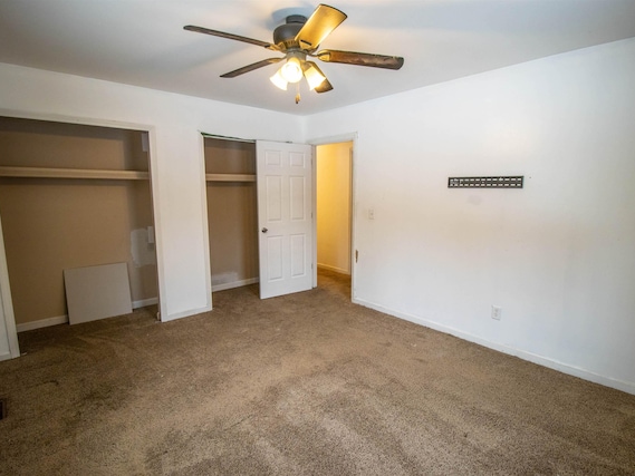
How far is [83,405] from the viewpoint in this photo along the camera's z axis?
2296 millimetres

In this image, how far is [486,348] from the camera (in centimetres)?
298

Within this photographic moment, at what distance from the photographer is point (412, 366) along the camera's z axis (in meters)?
2.70

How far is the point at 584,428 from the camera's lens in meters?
1.95

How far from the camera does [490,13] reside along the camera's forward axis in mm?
1872

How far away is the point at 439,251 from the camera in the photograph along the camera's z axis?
10.8ft

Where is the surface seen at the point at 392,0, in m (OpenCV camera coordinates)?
(0.40, -1.27, 1.77)

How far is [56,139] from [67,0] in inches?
86.1

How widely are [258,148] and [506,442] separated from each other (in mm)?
3727

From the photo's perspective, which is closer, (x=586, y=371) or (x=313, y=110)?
(x=586, y=371)

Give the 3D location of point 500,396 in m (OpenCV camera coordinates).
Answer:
(1.29, 1.11, 2.29)

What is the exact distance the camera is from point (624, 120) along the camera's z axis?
2172 millimetres

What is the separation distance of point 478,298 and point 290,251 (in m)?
2.45

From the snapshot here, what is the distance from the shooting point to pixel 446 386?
95.2 inches

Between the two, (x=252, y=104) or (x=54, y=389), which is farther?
(x=252, y=104)

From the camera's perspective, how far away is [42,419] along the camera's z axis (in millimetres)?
2163

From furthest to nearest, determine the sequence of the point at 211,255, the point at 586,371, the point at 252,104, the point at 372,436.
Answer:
the point at 211,255 > the point at 252,104 > the point at 586,371 > the point at 372,436

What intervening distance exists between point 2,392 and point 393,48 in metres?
3.71

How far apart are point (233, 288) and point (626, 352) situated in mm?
4355

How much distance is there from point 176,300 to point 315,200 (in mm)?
2203

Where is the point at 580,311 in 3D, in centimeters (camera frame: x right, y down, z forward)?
(200, 56, 245)

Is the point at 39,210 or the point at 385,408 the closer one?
the point at 385,408

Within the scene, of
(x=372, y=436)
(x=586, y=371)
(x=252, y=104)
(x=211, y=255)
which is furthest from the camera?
(x=211, y=255)
